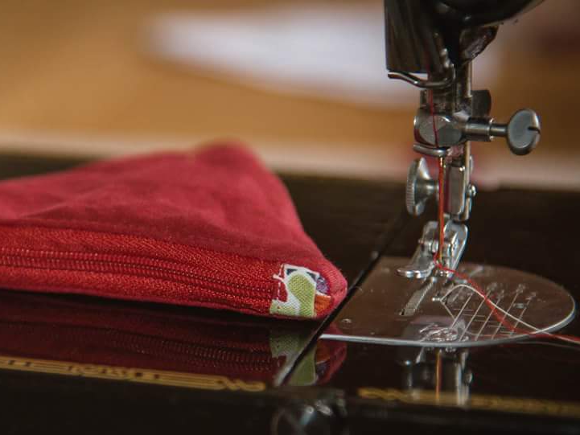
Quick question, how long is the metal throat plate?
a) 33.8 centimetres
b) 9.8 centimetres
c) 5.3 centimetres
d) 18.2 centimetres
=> c) 5.3 centimetres
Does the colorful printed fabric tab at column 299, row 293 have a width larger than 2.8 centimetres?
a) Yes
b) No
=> b) No
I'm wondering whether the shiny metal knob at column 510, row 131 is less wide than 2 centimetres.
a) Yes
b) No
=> a) Yes
